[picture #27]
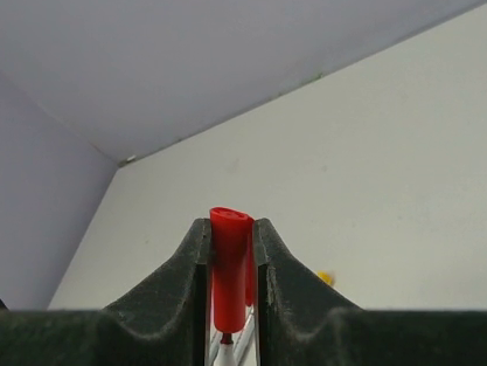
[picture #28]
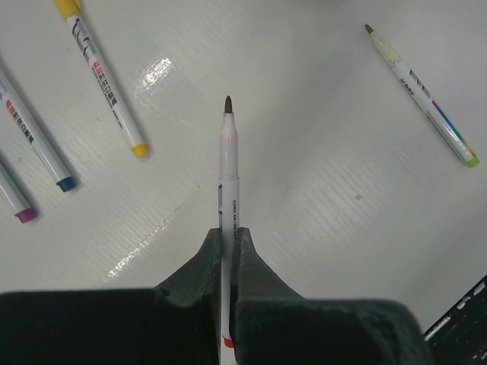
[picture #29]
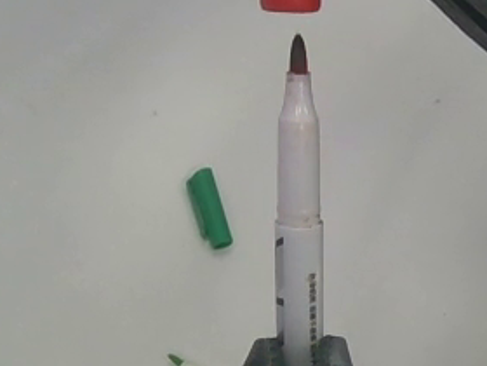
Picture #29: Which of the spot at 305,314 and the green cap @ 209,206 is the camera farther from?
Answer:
green cap @ 209,206
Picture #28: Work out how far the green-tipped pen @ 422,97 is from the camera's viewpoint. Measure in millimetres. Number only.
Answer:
216
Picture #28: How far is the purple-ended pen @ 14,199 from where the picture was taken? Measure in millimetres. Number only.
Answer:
200
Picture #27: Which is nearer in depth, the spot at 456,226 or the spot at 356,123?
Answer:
spot at 456,226
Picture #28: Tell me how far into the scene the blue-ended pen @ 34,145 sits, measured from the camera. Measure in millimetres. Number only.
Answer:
195
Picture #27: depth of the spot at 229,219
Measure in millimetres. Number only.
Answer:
144
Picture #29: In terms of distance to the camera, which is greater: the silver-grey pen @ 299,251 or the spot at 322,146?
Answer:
spot at 322,146
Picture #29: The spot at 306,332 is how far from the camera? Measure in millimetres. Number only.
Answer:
135
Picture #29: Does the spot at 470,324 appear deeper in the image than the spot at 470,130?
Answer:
nope
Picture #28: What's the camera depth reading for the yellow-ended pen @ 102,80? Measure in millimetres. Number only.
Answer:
194
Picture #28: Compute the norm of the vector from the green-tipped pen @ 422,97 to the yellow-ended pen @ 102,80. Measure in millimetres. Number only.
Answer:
226
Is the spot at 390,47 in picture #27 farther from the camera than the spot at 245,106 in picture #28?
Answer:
yep
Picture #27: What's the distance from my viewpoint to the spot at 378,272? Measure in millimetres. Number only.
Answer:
388
